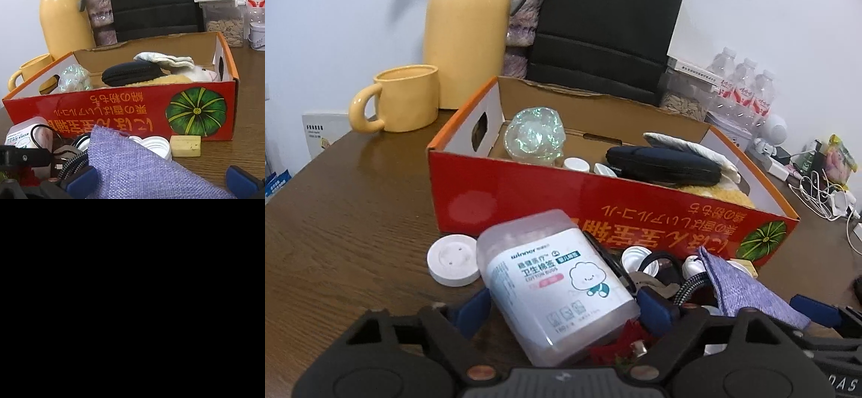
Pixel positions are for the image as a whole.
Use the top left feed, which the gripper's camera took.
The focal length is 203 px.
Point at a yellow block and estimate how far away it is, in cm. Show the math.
Position in the image: (186, 146)
Edges: (185, 135), (185, 157)
Size in the image = 157 - 135 = 22 px
Real size ≈ 2.3 cm
Distance = focal length * real size / size in the image = 203 * 2.3 / 22 = 21.2 cm
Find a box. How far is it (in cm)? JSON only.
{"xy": [119, 112], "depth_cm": 20.7}
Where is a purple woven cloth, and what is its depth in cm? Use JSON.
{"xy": [141, 175], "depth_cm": 12.9}
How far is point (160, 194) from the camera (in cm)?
11.7
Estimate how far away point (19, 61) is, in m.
0.973
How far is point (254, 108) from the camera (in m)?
0.250
